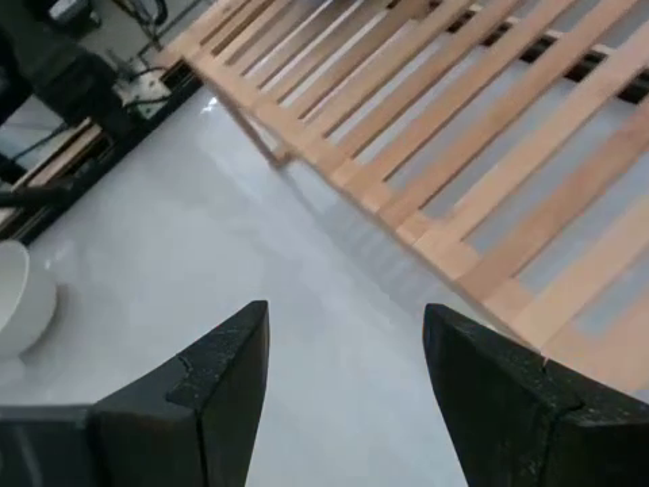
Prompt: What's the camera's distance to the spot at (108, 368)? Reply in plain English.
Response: 46.8 cm or so.

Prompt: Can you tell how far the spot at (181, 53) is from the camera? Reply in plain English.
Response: Close to 37.8 cm.

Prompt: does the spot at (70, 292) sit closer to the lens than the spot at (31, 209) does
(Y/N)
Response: Y

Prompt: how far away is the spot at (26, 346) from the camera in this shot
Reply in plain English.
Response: It's about 49.3 cm away.

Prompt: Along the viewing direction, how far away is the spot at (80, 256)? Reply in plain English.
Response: That's 57.9 cm.

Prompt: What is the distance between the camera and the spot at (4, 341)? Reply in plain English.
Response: Its depth is about 46.0 cm.

